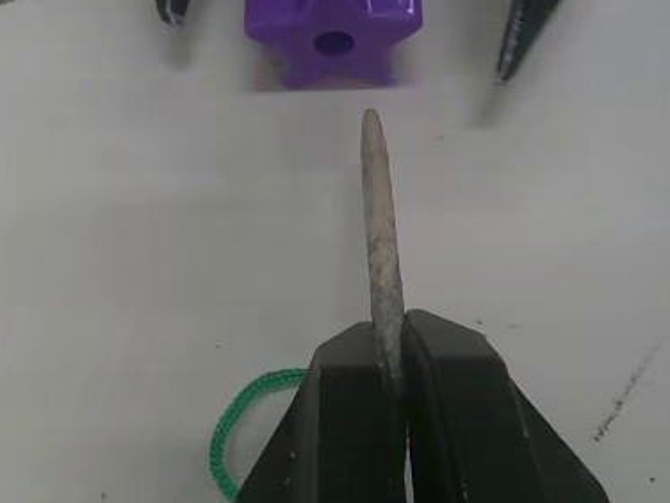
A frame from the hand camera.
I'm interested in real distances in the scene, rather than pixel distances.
Can you estimate how far the spot at (x=583, y=41) is from the spot at (x=248, y=173)? Tell me briefly.
Roughly 72 mm in a straight line.
Can you estimate how far the spot at (x=250, y=154) is from the spot at (x=54, y=238)? Tell me briefly.
Roughly 39 mm in a straight line.
Can you estimate how far the spot at (x=629, y=82) is from the spot at (x=6, y=280)? Tell me briefly.
Roughly 124 mm in a straight line.
